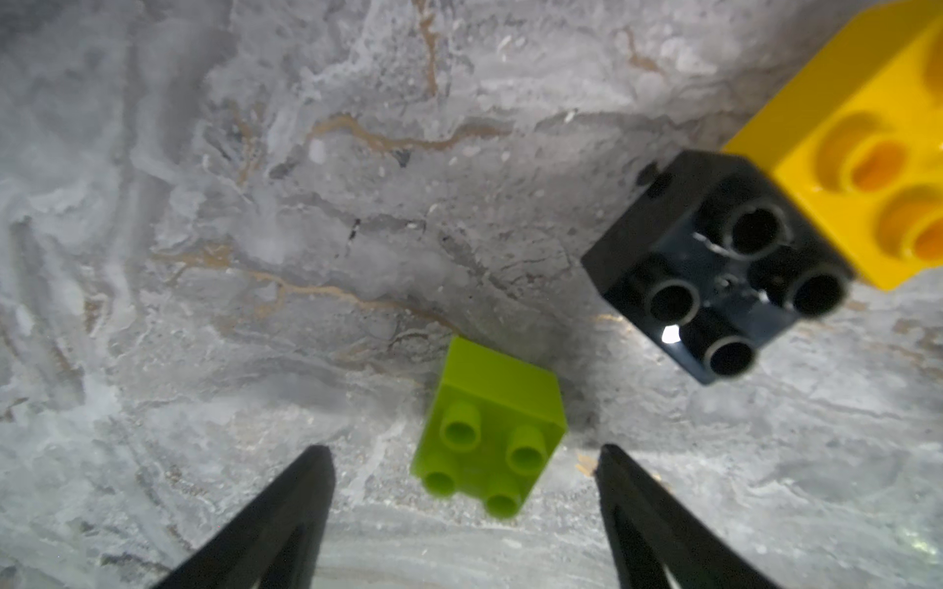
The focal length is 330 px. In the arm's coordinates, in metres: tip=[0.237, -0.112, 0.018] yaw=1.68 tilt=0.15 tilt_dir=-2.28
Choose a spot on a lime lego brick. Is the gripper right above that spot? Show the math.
Lime lego brick: pixel (495, 426)
Where the gripper would land: (465, 469)
Offset right in the image: about 0.009 m
Offset up in the image: about 0.024 m
Image right, in the arm's axes = (cos(yaw), sin(yaw)) = (cos(1.68), sin(1.68)) = (-0.109, 0.994)
Image up, in the arm's axes = (-sin(yaw), cos(yaw)) = (-0.994, -0.109)
Move = offset right * image right + offset up * image up = 0.009 * (-0.109, 0.994) + 0.024 * (-0.994, -0.109) = (-0.025, 0.006) m
Target = tip + move = (0.237, -0.112) + (-0.025, 0.006) = (0.212, -0.106) m
Distance to move = sqrt((-0.025)^2 + 0.006^2) = 0.026 m
Lined up (within 0.02 m)? 0.026 >= 0.02, so no
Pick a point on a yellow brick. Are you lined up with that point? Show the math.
Yellow brick: pixel (846, 136)
Where the gripper would land: (465, 469)
Offset right in the image: about 0.062 m
Offset up in the image: about 0.083 m
Image right, in the arm's axes = (cos(yaw), sin(yaw)) = (cos(1.68), sin(1.68)) = (-0.109, 0.994)
Image up, in the arm's axes = (-sin(yaw), cos(yaw)) = (-0.994, -0.109)
Move = offset right * image right + offset up * image up = 0.062 * (-0.109, 0.994) + 0.083 * (-0.994, -0.109) = (-0.089, 0.053) m
Target = tip + move = (0.237, -0.112) + (-0.089, 0.053) = (0.148, -0.059) m
Distance to move = sqrt((-0.089)^2 + 0.053^2) = 0.104 m
Lined up (within 0.02 m)? 0.104 >= 0.02, so no
